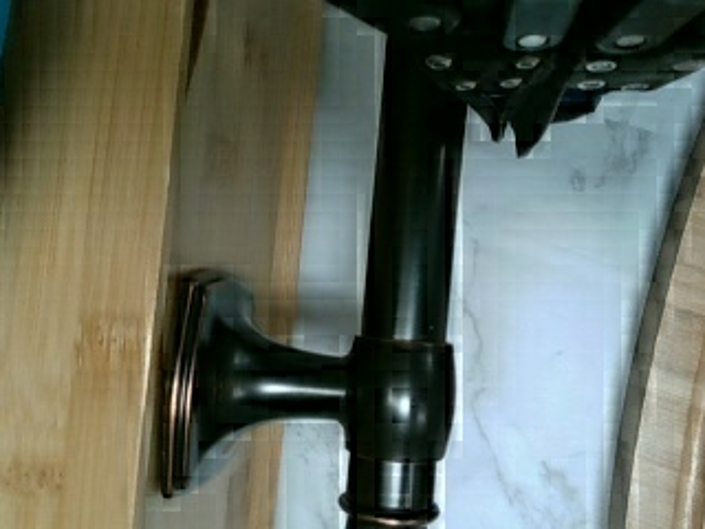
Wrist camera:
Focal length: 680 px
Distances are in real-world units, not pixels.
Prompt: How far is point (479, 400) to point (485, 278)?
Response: 0.05 m

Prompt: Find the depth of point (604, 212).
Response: 0.25 m

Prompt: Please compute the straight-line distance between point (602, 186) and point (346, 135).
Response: 0.10 m

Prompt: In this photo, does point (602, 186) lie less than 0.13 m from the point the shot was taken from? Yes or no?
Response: no

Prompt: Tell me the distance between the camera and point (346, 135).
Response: 0.26 m

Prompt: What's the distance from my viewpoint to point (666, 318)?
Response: 0.24 m

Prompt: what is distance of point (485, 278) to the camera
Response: 0.26 m

